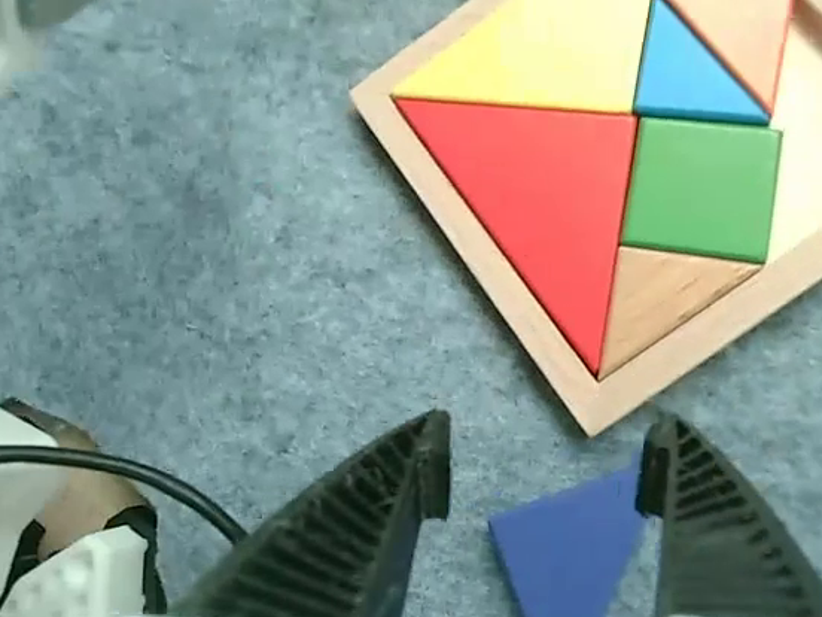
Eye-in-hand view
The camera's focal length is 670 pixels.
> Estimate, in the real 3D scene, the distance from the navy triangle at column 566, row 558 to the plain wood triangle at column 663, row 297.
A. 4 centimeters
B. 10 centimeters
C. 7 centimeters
C.
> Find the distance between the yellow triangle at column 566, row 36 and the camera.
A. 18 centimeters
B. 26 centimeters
A.
